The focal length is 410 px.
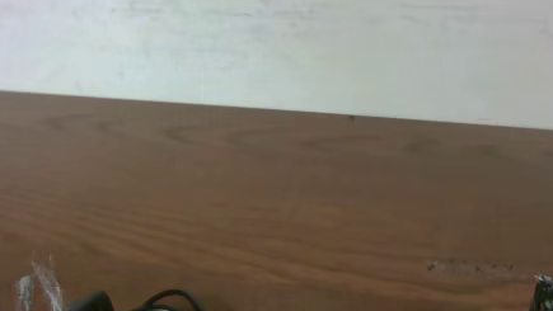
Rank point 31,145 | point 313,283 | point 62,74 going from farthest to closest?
point 62,74
point 31,145
point 313,283

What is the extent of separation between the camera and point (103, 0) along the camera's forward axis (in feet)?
2.067

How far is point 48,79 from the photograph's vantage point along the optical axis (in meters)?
0.725

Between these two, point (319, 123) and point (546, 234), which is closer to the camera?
point (546, 234)

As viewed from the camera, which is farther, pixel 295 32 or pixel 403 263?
pixel 295 32

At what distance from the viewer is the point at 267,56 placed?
0.595m

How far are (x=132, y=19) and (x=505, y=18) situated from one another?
1.658 feet

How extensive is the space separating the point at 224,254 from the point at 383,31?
35.5 cm

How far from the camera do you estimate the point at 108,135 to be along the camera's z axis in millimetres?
581

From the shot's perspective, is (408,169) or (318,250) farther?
(408,169)

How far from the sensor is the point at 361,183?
44.1cm

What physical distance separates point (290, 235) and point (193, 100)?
1.183ft

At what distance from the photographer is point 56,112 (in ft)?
2.166

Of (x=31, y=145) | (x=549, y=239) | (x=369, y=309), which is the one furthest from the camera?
(x=31, y=145)

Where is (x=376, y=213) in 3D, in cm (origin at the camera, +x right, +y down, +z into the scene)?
(9.8, 5.7, 39.1)

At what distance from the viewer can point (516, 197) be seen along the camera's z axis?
1.314 feet

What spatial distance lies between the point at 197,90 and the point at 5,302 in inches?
15.81

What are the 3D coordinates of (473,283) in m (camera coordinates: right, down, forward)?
(0.155, 0.100, 0.305)

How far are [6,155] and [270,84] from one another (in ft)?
1.150

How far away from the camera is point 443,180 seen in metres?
0.434

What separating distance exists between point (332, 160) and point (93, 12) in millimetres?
428

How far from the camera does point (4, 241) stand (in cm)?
39.0

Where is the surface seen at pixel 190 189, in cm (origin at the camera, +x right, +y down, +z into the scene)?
(-9.0, 3.7, 44.7)
